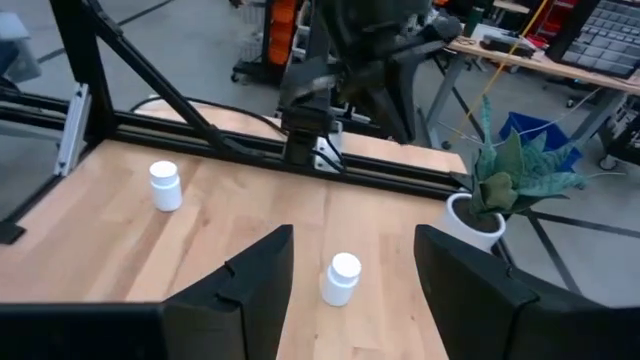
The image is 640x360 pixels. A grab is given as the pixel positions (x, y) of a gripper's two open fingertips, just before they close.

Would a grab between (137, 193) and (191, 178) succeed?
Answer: Yes

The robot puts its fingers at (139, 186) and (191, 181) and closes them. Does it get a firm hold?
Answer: Yes

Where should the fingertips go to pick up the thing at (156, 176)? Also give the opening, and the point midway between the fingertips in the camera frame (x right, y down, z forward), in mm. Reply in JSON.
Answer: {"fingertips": [[143, 188], [186, 182]], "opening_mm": 60, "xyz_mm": [-234, 6, 484]}

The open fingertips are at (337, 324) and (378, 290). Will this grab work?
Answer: No

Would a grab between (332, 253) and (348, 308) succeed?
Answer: Yes

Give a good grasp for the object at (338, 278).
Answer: [[319, 269], [363, 289]]

